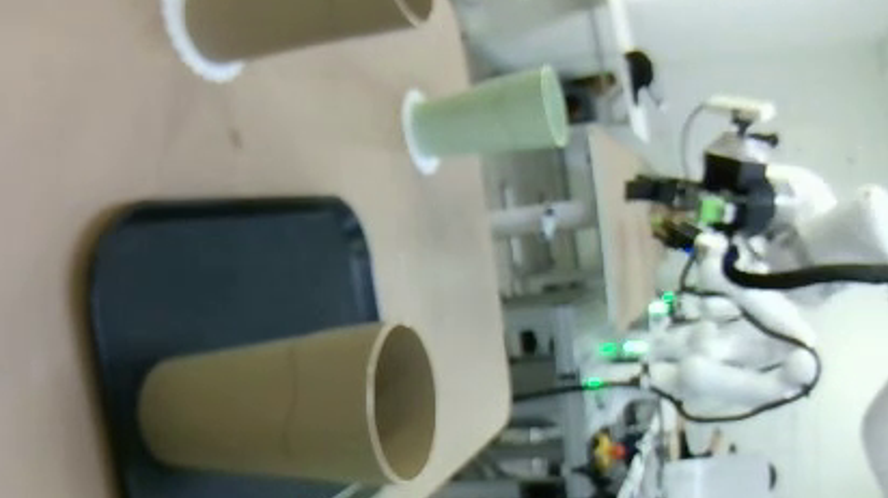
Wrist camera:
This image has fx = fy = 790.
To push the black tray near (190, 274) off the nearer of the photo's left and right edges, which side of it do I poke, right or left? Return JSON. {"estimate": "right"}
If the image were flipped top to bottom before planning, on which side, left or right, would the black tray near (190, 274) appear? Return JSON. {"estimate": "left"}
